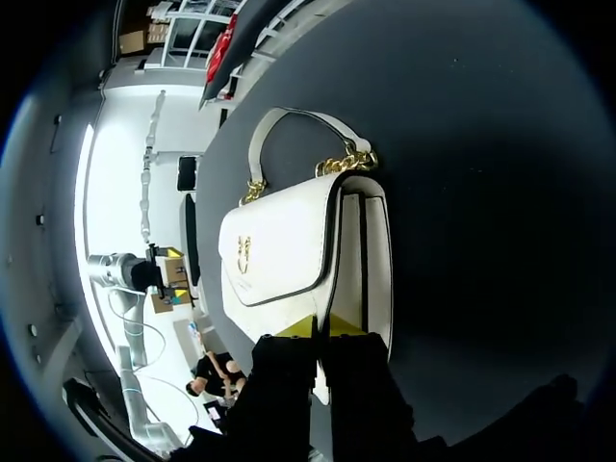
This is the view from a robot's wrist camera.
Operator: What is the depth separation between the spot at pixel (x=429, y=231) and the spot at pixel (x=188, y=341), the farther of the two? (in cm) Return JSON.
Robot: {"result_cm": 234.8}
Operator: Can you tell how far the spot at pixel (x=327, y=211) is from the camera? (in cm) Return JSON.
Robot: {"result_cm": 9.5}
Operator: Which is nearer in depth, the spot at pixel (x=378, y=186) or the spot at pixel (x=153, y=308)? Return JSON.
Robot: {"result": "spot at pixel (x=378, y=186)"}
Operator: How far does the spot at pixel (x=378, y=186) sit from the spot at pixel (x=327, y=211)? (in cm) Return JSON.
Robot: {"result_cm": 4.0}
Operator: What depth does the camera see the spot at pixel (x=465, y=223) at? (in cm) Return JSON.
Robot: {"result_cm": 8.8}
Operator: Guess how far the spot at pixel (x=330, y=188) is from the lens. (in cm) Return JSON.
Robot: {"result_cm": 9.8}
